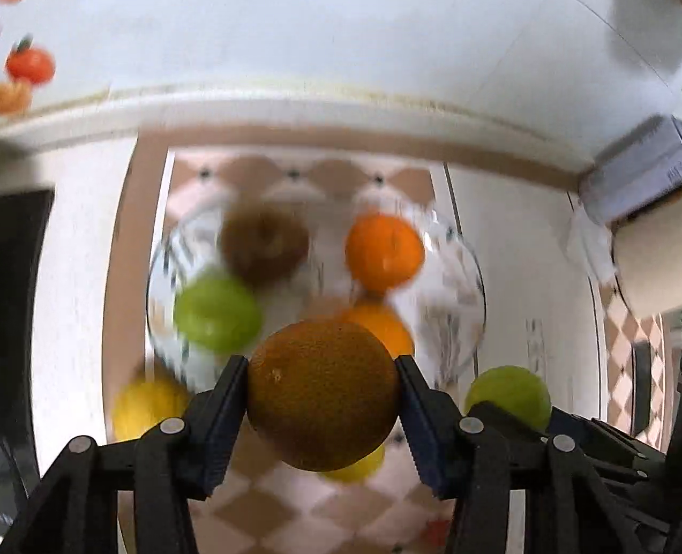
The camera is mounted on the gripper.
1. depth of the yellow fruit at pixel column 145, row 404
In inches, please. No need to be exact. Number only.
7
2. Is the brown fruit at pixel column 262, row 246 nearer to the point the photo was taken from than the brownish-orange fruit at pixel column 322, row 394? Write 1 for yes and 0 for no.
0
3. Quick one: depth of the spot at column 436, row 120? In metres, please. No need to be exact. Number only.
0.31
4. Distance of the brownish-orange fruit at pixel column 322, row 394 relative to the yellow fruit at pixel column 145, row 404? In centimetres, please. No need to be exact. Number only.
15
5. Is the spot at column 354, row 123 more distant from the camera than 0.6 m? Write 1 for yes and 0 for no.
0
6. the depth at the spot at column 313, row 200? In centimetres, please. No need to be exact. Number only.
29
